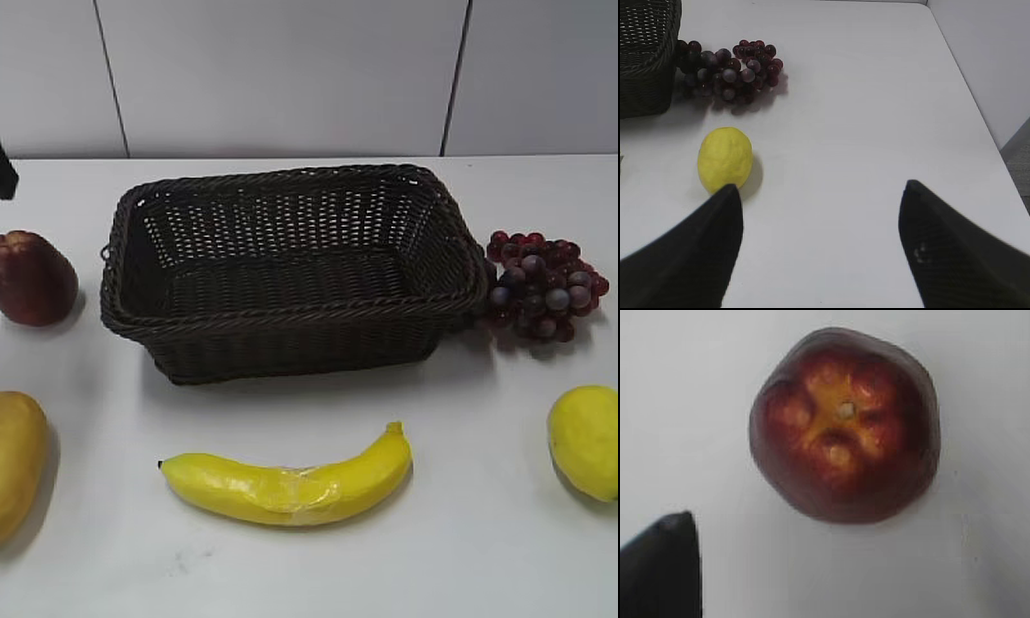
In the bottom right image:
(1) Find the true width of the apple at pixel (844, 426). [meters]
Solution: About 0.064 meters, judging by the image.
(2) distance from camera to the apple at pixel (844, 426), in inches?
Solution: 8.9 inches.
